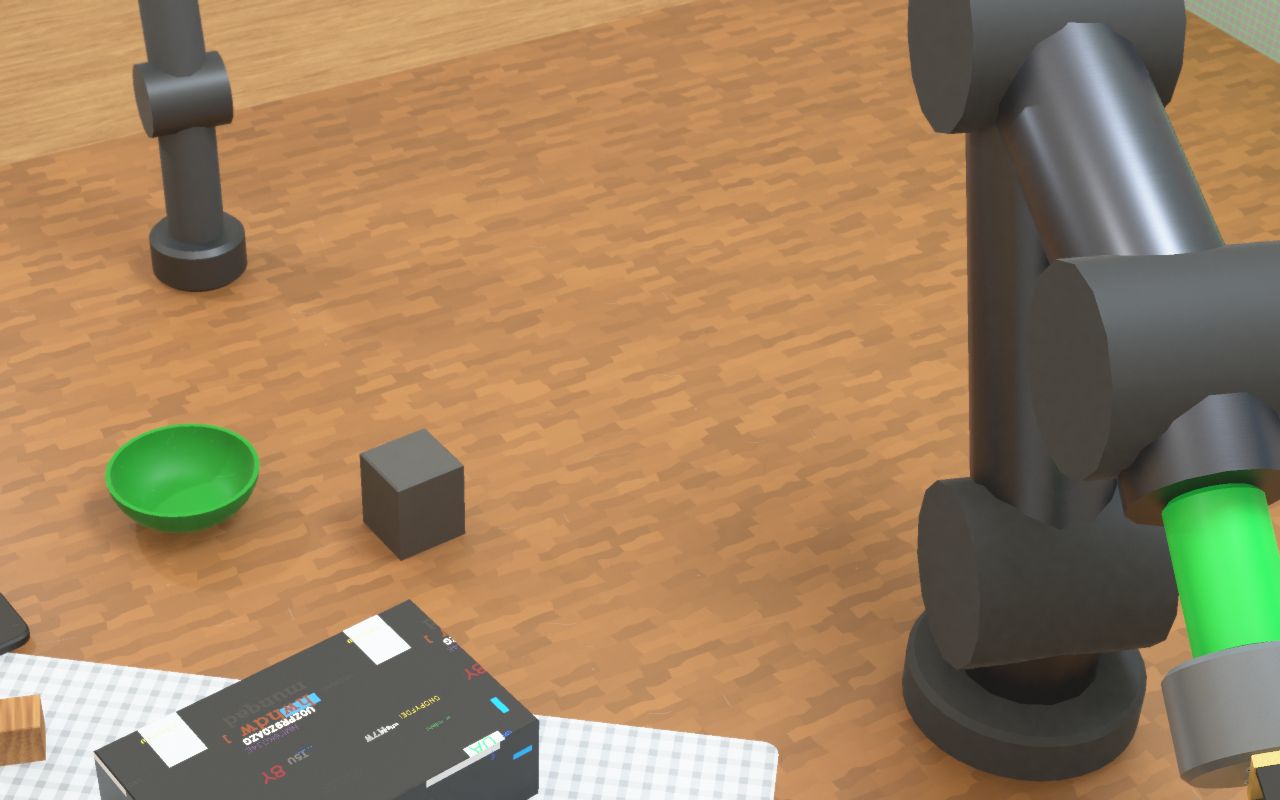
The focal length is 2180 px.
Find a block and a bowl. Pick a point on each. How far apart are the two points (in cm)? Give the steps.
Block: pixel (412, 493), depth ≈ 133.9 cm
Bowl: pixel (183, 477), depth ≈ 141.8 cm
Difference across the image ≈ 15.8 cm
Depth difference = 141.8 - 133.9 = 7.9 cm
Distance = √(difference across the image² + depth difference²) = √(15.8² + 7.9²) = 17.7 cm
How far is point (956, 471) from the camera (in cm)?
145.9
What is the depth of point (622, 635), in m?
1.32
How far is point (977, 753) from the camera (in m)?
1.22
